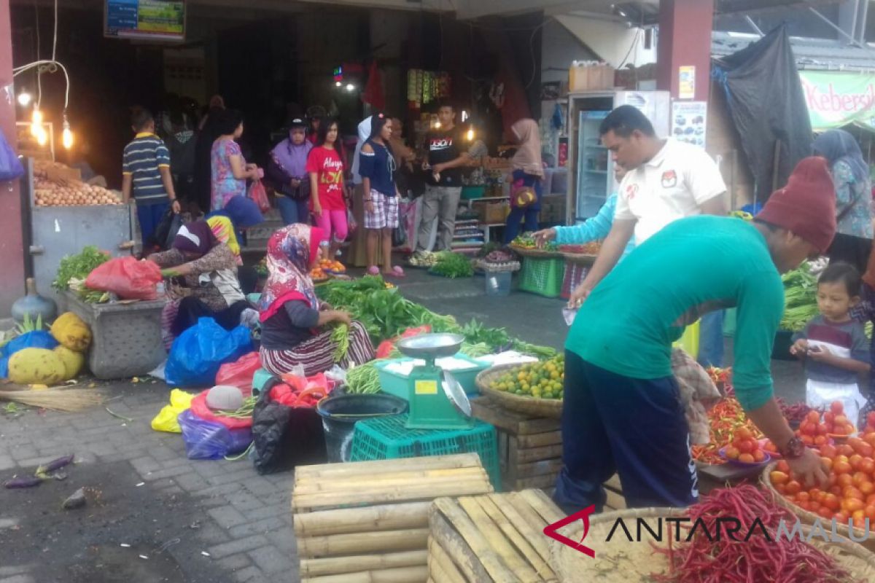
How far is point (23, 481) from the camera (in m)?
5.074
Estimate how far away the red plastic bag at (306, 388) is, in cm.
549.6
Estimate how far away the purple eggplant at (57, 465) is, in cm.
534.0
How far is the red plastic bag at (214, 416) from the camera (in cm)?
557.8
